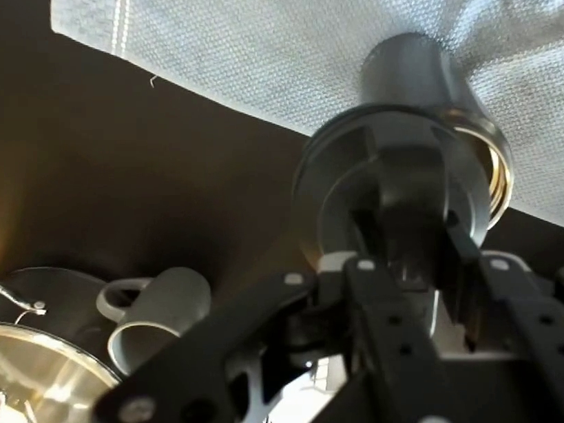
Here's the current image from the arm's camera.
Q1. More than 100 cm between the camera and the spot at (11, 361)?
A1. No.

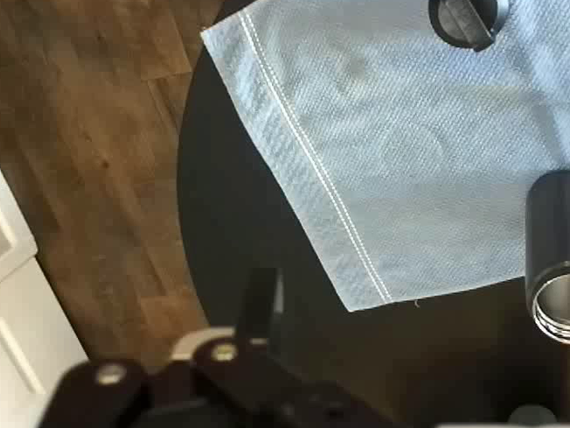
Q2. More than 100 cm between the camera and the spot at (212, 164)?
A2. No.

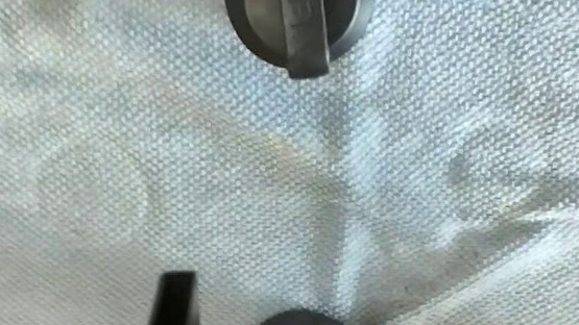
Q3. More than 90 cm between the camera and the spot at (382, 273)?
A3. No.

